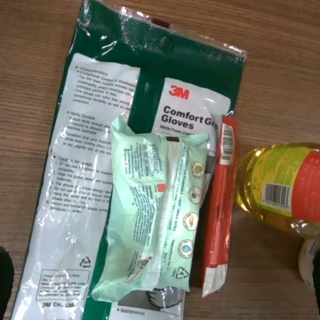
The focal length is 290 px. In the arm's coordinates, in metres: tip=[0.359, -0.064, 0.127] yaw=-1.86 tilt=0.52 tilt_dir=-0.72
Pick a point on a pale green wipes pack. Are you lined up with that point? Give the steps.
Pale green wipes pack: pixel (155, 213)
Where the gripper would land: (127, 211)
Gap right in the image ≈ 0.017 m
Gap up in the image ≈ -0.001 m
Image right, in the arm's axes = (cos(yaw), sin(yaw)) = (cos(-1.86), sin(-1.86)) = (-0.285, -0.958)
Image up, in the arm's axes = (-sin(yaw), cos(yaw)) = (0.958, -0.285)
Move = gap right × image right + gap up × image up = 0.017 × (-0.285, -0.958) + (-0.001) × (0.958, -0.285) = (-0.006, -0.016) m
Goal = tip + move = (0.359, -0.064) + (-0.006, -0.016) = (0.353, -0.080) m
Length of the move = √((-0.006)² + (-0.016)²) = 0.017 m
Lined up (within 0.02 m)? 0.017 < 0.02, so yes
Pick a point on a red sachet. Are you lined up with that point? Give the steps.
Red sachet: pixel (220, 204)
Where the gripper would land: (127, 211)
Gap right in the image ≈ 0.076 m
Gap up in the image ≈ 0.000 m
Image right, in the arm's axes = (cos(yaw), sin(yaw)) = (cos(-1.86), sin(-1.86)) = (-0.285, -0.958)
Image up, in the arm's axes = (-sin(yaw), cos(yaw)) = (0.958, -0.285)
Move = gap right × image right + gap up × image up = 0.076 × (-0.285, -0.958) + 0.000 × (0.958, -0.285) = (-0.022, -0.073) m
Goal = tip + move = (0.359, -0.064) + (-0.022, -0.073) = (0.337, -0.137) m
Length of the move = √((-0.022)² + (-0.073)²) = 0.076 m
Lined up (within 0.02 m)? 0.076 ≥ 0.02, so no
